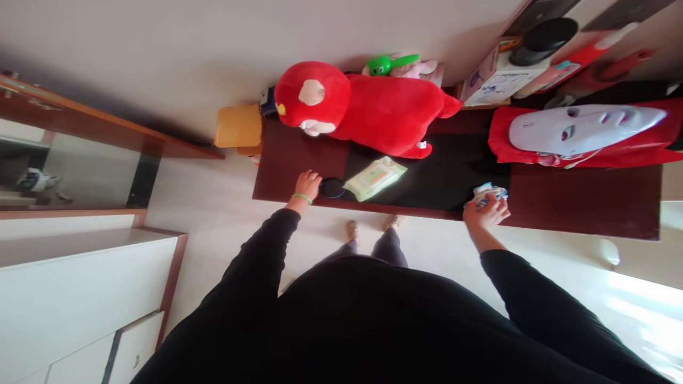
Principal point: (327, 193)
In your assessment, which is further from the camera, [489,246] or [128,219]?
[128,219]

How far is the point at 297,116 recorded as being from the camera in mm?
436

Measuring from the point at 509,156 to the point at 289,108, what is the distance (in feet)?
2.259

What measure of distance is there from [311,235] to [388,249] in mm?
662

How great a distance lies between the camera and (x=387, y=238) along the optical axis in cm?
81.0

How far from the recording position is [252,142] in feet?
2.489

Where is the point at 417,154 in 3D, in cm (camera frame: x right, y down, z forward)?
(28.2, -16.4, 52.0)

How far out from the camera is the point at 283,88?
405mm

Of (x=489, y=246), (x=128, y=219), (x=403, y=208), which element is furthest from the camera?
(x=128, y=219)

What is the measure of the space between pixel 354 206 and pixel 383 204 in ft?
0.344

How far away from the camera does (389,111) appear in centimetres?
41.4

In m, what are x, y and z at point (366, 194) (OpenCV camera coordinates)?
(0.127, 0.001, 0.533)

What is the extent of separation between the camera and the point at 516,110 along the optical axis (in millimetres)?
535

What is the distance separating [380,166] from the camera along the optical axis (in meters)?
0.525

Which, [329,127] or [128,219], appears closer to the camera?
[329,127]

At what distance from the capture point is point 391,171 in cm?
52.2

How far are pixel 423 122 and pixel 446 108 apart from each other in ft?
0.344

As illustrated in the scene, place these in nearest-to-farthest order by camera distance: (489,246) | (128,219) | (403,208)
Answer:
1. (489,246)
2. (403,208)
3. (128,219)

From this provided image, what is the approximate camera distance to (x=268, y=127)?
681 millimetres

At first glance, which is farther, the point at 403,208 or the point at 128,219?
the point at 128,219

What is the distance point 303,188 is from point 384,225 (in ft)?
3.341

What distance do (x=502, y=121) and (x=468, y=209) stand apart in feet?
1.313

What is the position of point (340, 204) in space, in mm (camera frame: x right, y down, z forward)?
(48, 52, 591)
